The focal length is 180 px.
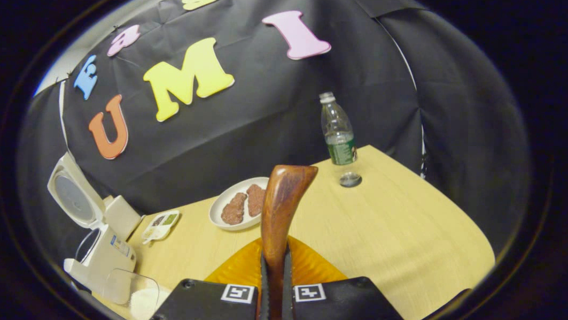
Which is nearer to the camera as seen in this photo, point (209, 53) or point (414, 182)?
point (414, 182)

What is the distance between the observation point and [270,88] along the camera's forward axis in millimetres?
533

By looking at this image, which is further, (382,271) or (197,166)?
(197,166)

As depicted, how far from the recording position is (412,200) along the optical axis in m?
0.244

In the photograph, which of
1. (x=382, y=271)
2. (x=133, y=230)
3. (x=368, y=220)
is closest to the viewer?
(x=382, y=271)

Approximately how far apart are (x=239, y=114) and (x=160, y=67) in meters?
0.444

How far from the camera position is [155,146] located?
0.552 m

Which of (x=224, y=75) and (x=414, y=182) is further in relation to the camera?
(x=224, y=75)

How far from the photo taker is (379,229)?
0.739 feet

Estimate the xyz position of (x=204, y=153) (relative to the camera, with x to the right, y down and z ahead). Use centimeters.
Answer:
(-29.1, -3.1, 58.4)

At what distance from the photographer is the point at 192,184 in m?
0.617

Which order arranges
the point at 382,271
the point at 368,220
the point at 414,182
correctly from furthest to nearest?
the point at 414,182 > the point at 368,220 > the point at 382,271

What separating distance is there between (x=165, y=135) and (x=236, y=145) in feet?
0.987

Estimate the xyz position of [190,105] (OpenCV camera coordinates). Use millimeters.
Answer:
(-337, -234, 535)

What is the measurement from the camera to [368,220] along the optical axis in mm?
253

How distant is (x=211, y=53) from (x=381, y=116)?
72.2 centimetres

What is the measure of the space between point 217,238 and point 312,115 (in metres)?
0.519

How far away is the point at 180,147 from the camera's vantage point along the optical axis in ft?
1.866

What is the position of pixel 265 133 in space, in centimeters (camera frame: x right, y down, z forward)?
(-6.2, -10.4, 58.6)

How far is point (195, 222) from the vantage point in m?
0.416

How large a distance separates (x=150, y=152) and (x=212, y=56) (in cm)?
49.9

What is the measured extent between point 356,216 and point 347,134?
18.1 centimetres

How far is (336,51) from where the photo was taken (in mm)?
499
